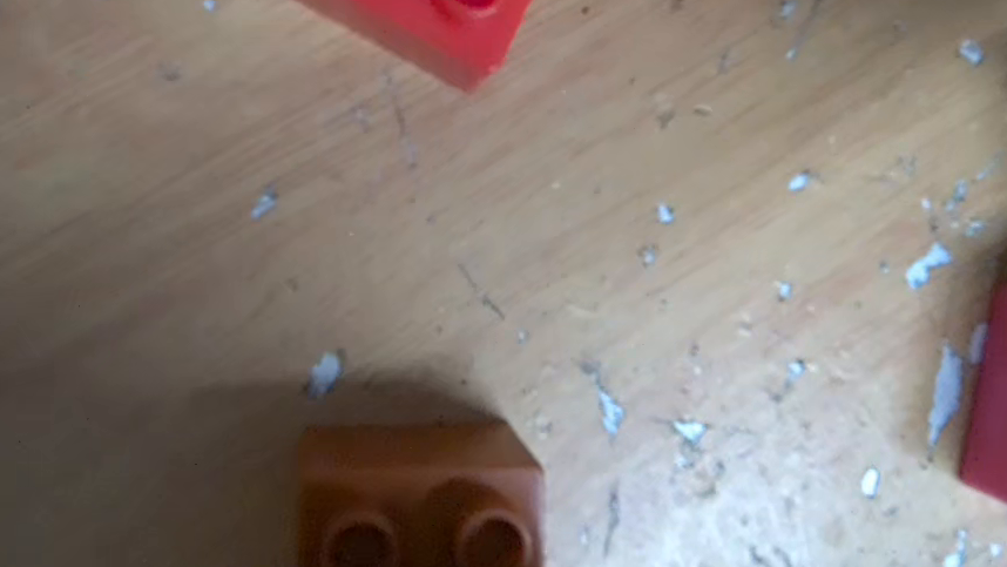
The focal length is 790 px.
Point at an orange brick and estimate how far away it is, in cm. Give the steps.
Pixel: (419, 504)
Endpoints: (298, 512), (541, 504)
Size in pixels = √((541 − 298)² + (512 − 504)²) = 243 px
Real size ≈ 2.9 cm
Distance = focal length × real size ÷ size in pixels = 790 × 2.9 ÷ 243 = 9.4 cm
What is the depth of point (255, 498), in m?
0.115
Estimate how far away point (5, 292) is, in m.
0.109
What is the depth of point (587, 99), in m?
0.120
